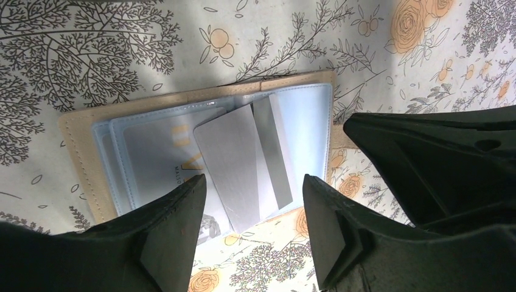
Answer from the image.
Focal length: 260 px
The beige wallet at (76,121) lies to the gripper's left.
